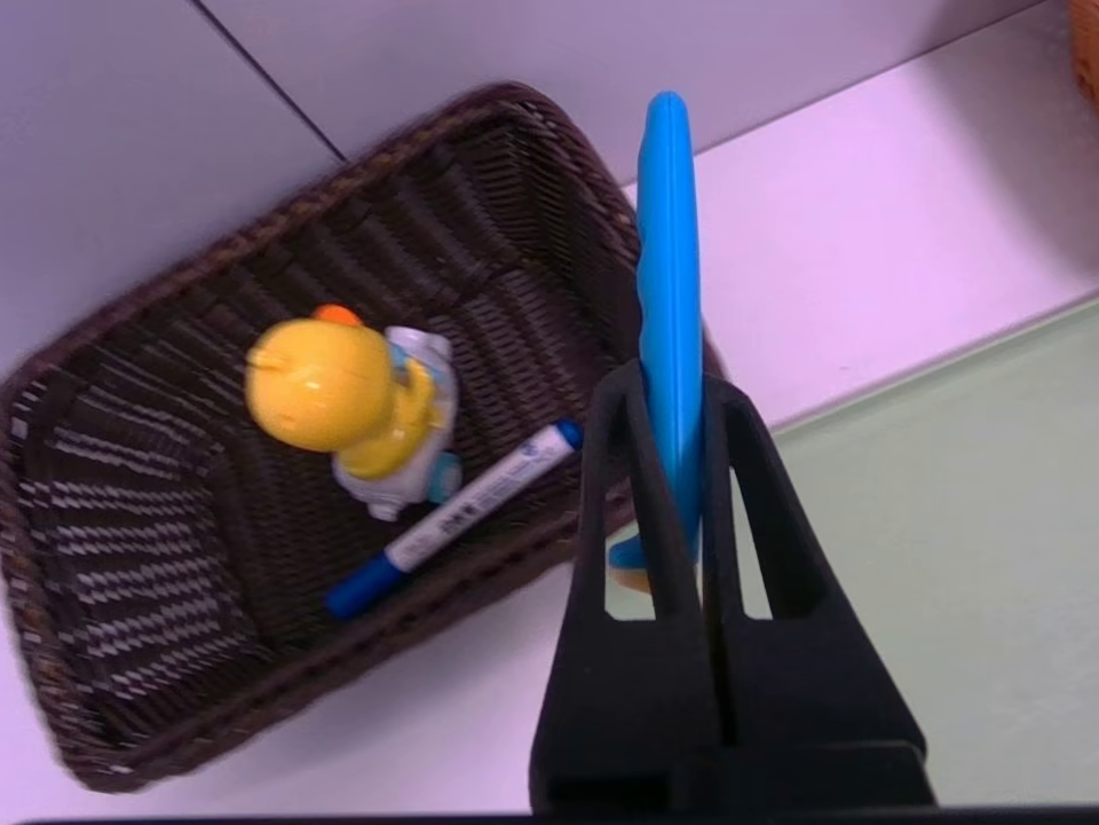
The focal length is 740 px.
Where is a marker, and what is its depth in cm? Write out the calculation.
Position in the image: (524, 465)
Edge pixels: (331, 611), (577, 425)
Size in the image = √((577 − 331)² + (611 − 425)²) = 308 px
Real size ≈ 15.1 cm
Depth = focal length × real size / size in the image = 740 × 15.1 / 308 = 36.3 cm
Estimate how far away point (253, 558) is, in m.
0.391
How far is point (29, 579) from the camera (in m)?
0.313
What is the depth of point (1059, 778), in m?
0.295
